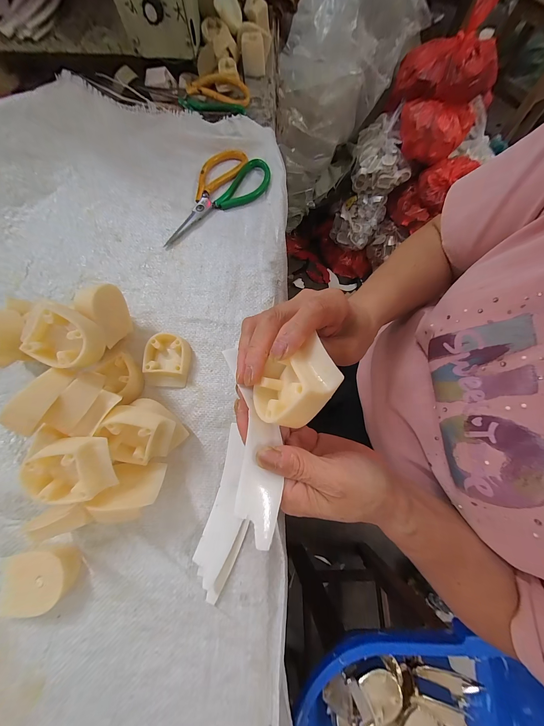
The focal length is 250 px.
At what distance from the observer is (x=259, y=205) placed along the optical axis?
1.181ft

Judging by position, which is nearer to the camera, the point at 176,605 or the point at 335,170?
the point at 176,605

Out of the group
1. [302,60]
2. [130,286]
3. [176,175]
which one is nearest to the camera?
[130,286]

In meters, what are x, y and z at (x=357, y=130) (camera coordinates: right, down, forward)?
(0.312, -0.847, 0.892)

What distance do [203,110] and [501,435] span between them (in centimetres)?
59.2

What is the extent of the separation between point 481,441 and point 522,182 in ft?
0.673

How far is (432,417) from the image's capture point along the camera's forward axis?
24.2cm

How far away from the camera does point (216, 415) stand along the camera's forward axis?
27.9 centimetres

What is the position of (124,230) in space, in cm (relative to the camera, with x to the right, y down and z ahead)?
(-21.3, -19.2, 35.4)

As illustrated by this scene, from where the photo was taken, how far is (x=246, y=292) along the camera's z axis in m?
0.325

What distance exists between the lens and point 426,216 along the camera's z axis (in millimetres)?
892

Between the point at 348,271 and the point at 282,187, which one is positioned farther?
the point at 348,271

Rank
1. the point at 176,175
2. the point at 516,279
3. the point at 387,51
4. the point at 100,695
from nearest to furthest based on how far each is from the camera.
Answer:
the point at 516,279, the point at 100,695, the point at 176,175, the point at 387,51

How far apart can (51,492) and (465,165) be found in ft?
4.258

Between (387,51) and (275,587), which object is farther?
(387,51)

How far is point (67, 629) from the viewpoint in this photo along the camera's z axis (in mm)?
226

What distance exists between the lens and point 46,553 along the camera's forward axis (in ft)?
0.748

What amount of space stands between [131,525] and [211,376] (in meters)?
0.168

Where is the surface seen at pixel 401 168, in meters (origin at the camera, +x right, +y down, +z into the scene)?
(0.467, -0.701, 0.883)

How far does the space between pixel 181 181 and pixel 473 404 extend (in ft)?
1.510

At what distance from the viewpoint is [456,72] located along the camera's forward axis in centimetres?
72.6

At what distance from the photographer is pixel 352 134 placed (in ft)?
2.941

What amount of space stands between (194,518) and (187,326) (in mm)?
216
